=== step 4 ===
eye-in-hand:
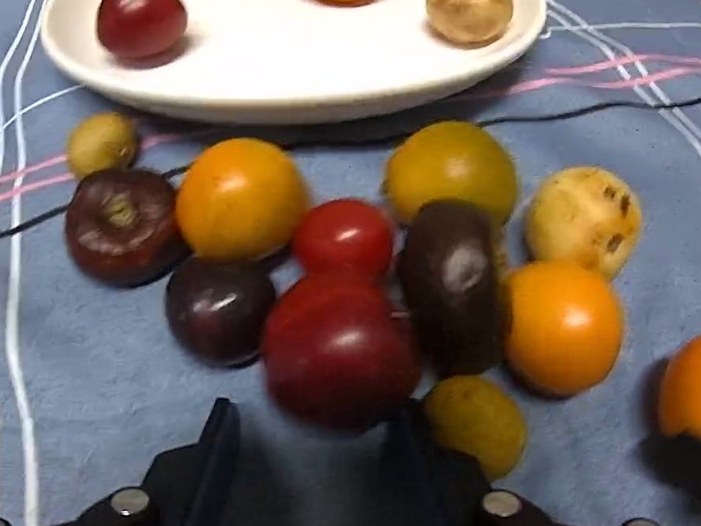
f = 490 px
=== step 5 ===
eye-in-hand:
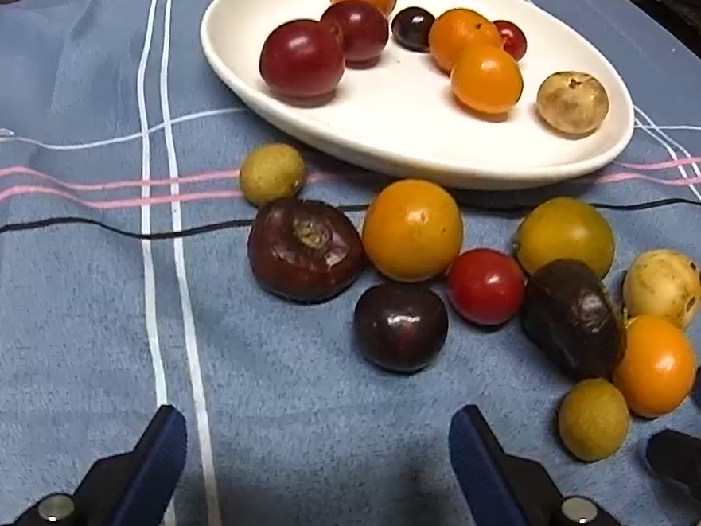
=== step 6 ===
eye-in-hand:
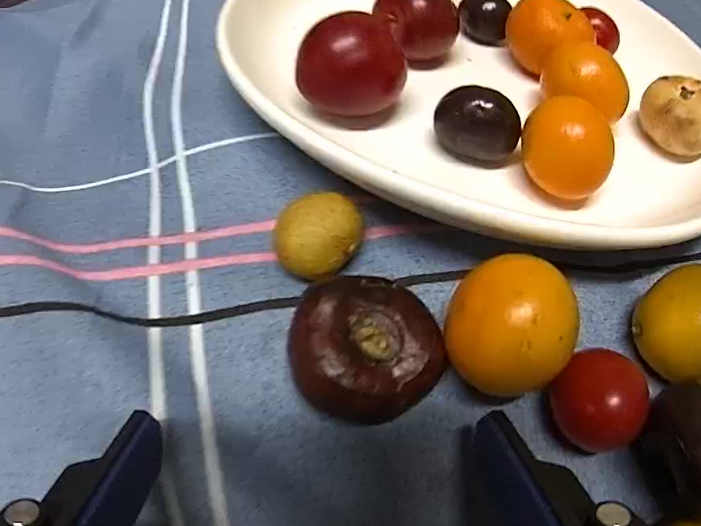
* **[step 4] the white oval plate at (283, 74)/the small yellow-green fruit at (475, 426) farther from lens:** The white oval plate
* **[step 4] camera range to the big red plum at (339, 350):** 10.0 cm
